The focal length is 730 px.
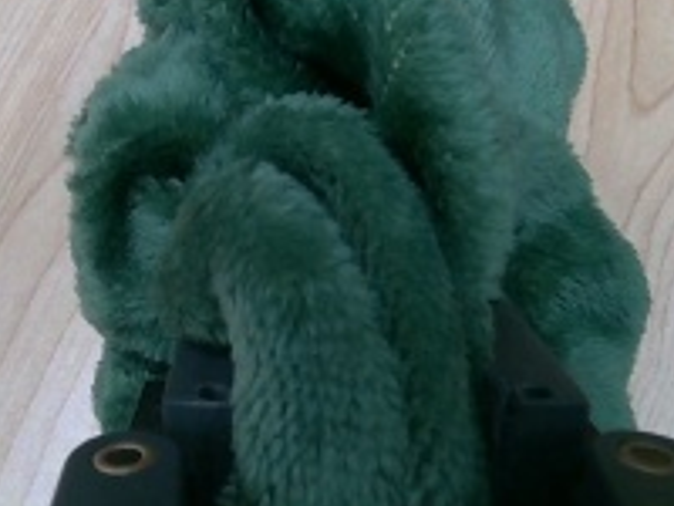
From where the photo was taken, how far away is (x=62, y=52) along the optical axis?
6.96 inches

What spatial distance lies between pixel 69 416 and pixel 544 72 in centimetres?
12.3

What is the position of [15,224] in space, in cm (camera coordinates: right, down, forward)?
(-7.7, -0.7, 16.8)

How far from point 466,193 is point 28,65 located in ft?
0.46

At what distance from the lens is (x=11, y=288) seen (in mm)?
165

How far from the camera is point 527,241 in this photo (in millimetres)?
103

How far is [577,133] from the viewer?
17.8 centimetres

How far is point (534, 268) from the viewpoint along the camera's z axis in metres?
0.10

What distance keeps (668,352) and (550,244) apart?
0.277 ft

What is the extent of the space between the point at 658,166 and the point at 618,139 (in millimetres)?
11

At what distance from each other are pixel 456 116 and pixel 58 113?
0.13 metres

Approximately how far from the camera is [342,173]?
7.1cm

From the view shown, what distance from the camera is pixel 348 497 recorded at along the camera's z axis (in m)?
0.06

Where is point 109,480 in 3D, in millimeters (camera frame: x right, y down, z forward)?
(-21, 21, 64)

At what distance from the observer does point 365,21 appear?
77mm

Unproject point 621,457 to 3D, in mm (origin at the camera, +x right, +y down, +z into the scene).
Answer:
(28, 20, 73)

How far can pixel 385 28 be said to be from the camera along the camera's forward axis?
0.247ft

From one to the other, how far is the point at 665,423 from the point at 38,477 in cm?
14.1
